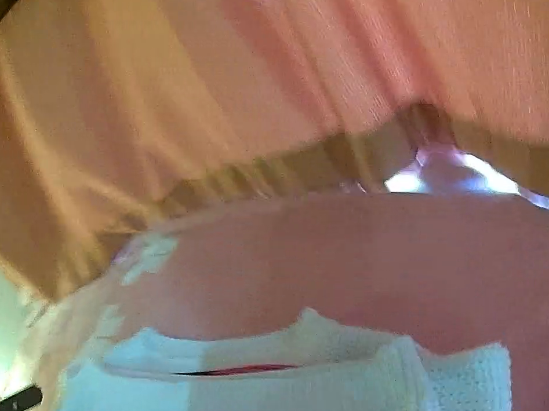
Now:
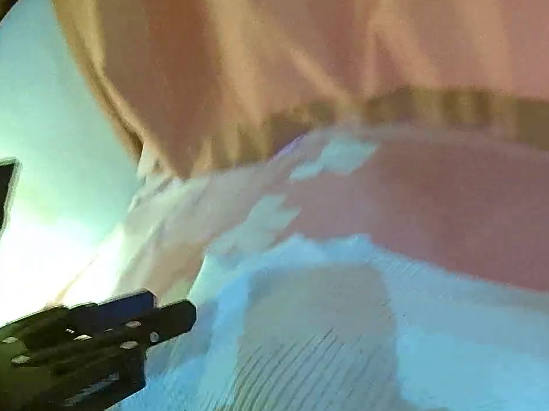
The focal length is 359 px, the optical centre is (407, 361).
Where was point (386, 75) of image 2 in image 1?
[163, 179]
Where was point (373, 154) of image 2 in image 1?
[175, 245]
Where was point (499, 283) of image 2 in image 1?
[241, 334]
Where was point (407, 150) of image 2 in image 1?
[198, 234]
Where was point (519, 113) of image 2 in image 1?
[265, 172]
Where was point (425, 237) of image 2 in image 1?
[198, 312]
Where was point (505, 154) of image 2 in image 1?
[266, 212]
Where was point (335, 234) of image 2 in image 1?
[147, 327]
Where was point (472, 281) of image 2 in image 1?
[222, 339]
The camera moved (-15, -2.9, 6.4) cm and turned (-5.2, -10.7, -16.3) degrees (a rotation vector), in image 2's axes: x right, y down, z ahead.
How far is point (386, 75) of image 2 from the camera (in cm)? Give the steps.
In image 1: (163, 179)
Lens distortion: too large to triangulate
Depth ≈ 31.0 cm
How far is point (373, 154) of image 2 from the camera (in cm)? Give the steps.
In image 1: (175, 245)
Lens distortion: too large to triangulate
Depth ≈ 39.4 cm
